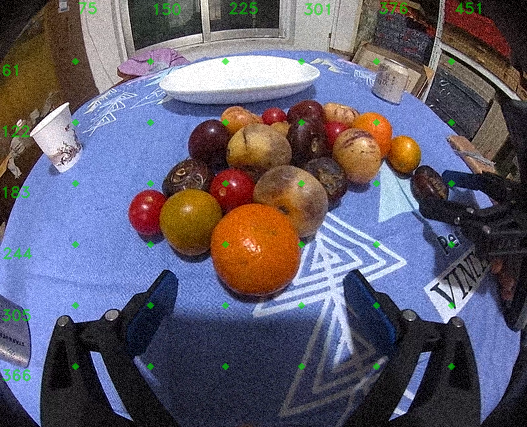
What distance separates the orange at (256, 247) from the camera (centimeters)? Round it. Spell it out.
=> eight centimetres
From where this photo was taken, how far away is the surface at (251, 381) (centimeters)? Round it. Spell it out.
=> eight centimetres
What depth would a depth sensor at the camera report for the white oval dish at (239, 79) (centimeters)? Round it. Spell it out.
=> thirty centimetres
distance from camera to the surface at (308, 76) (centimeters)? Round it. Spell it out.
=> twenty-seven centimetres
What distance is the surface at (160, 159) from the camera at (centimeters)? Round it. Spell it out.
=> eighteen centimetres
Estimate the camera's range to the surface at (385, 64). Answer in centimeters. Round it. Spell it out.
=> twenty-four centimetres
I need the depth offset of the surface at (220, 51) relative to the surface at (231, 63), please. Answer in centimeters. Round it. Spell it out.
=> sixty-five centimetres
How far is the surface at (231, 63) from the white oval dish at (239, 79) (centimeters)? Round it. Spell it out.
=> eight centimetres
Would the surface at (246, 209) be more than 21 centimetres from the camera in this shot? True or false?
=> false
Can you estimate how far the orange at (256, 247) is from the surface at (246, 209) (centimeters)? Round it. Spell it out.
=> two centimetres
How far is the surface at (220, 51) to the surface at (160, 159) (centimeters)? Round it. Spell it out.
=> one hundred thirty-one centimetres
